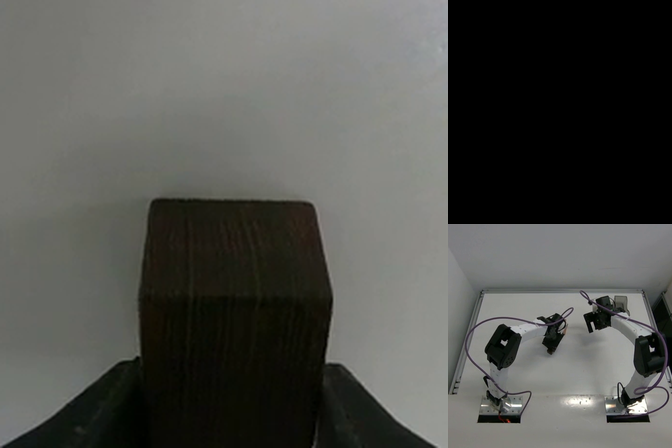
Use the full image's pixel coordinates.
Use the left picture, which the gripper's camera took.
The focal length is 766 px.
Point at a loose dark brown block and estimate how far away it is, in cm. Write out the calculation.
Location: (232, 310)
Endpoints: (143, 368), (322, 368)
Apparent span = 322 - 143 = 179 px
Real span ≈ 2.8 cm
Depth = focal length * real span / apparent span = 766 * 2.8 / 179 = 12.0 cm
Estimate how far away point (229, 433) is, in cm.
12.9
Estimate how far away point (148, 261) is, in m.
0.118
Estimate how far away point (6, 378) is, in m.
0.160
